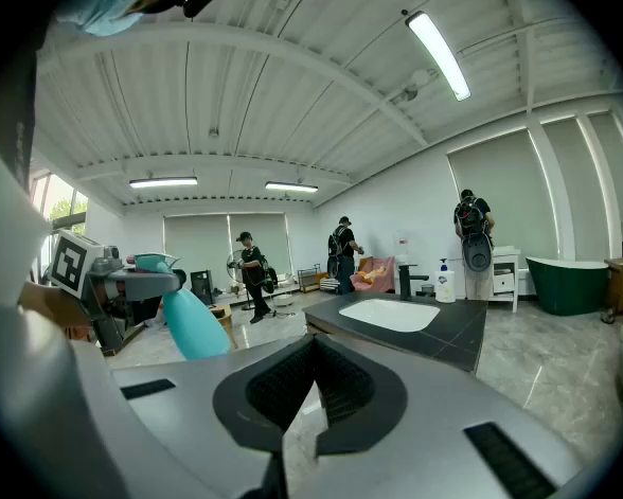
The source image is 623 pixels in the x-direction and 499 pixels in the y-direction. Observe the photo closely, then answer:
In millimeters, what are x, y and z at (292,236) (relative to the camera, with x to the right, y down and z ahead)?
(-586, -403, 5010)

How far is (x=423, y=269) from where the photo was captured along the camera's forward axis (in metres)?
2.65

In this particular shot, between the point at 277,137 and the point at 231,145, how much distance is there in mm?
731

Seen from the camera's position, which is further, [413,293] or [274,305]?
[274,305]

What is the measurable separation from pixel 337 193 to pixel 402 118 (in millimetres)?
2709

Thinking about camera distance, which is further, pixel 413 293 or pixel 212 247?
pixel 212 247

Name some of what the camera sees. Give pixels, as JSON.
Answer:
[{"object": "bottle", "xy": [193, 323]}]

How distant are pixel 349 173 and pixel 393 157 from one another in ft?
3.66

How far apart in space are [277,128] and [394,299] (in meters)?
2.51

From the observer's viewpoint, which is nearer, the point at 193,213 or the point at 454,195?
the point at 454,195

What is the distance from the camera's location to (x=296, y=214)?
16.691ft

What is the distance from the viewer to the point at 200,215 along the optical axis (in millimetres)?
3807

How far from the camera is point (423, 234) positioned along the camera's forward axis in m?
2.62

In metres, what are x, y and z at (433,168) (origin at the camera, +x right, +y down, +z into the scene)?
(2.220, -1.493, 2.321)

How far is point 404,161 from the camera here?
2773 mm

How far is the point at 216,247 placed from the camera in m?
4.00

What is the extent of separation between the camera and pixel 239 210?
4.27m

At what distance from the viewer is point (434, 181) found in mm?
2345
